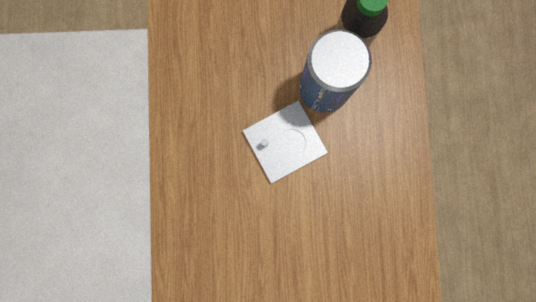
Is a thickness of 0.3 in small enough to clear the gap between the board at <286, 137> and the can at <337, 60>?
no
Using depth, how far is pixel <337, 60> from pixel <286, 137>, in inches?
5.5 in
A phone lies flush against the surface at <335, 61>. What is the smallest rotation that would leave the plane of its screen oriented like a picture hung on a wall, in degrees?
90°
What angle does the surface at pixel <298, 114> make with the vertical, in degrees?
90°
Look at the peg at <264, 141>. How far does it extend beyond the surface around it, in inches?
0.8 in
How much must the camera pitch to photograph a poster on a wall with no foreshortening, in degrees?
85°
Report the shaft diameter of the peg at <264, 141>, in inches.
0.3 in
